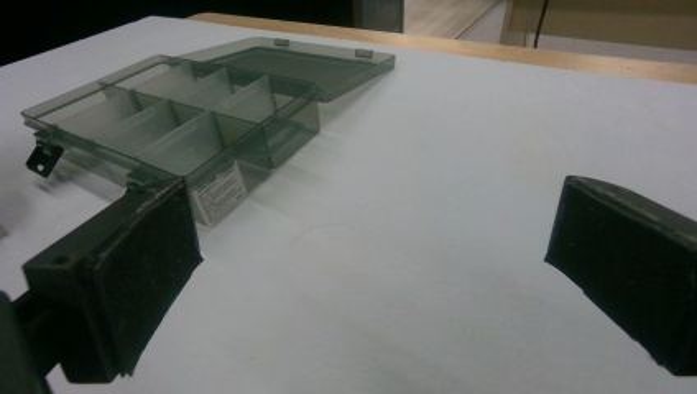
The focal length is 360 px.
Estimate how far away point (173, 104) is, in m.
0.273
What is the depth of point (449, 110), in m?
0.308
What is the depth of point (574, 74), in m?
0.337
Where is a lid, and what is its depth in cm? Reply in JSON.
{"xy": [339, 69], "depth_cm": 38.8}
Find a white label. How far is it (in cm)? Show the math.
Position in the image: (219, 192)
Endpoints: (199, 209), (240, 177)
Size in the image = √((240 - 199)² + (209 - 177)²) = 52 px
Physical size ≈ 3.3 cm
Distance = focal length · physical size / size in the image = 360 · 3.3 / 52 = 22.8 cm
